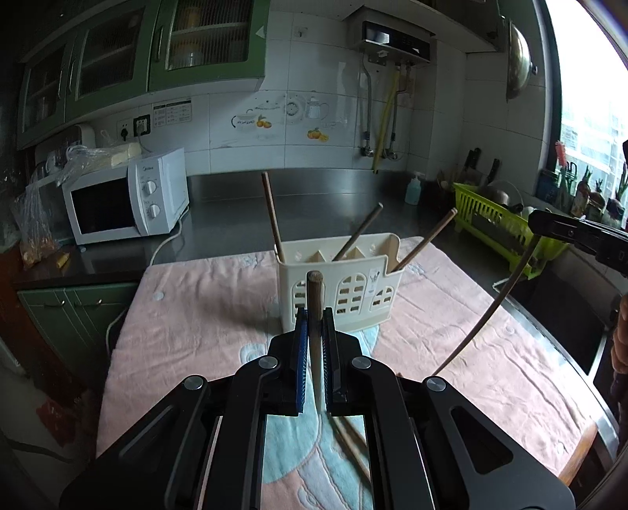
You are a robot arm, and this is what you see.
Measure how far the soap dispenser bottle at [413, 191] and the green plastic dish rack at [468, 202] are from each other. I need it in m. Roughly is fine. About 0.34 metres, straight-line.
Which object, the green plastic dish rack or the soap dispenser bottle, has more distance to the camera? I think the soap dispenser bottle.
